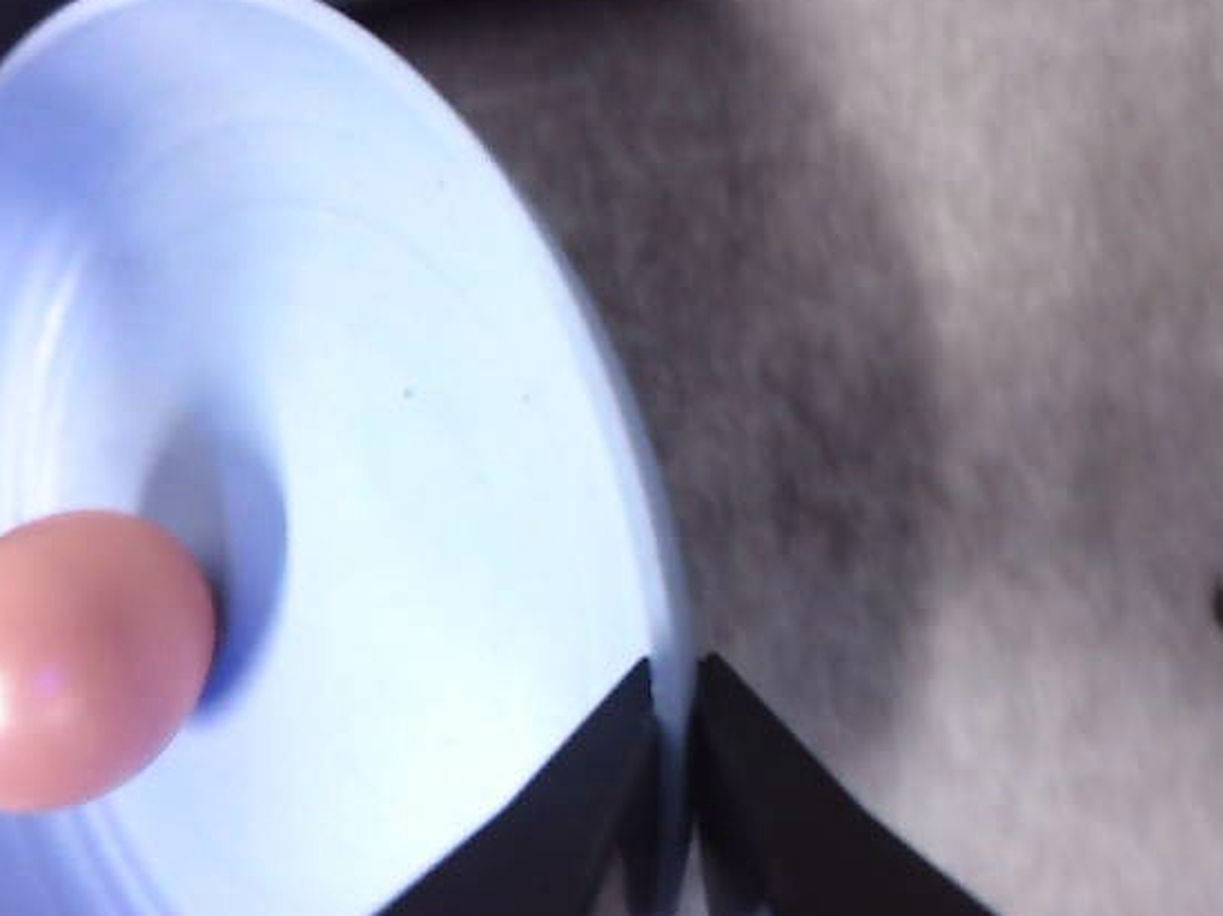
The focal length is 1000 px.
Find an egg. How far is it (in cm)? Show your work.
Pixel: (67, 660)
Edges: (81, 511), (81, 803)
Apparent size = 803 - 511 = 292 px
Actual size: about 4.8 cm
Distance from the camera = focal length * actual size / apparent size = 1000 * 4.8 / 292 = 16.4 cm
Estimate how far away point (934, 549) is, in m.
0.140
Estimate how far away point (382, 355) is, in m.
0.159
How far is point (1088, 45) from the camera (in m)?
0.124
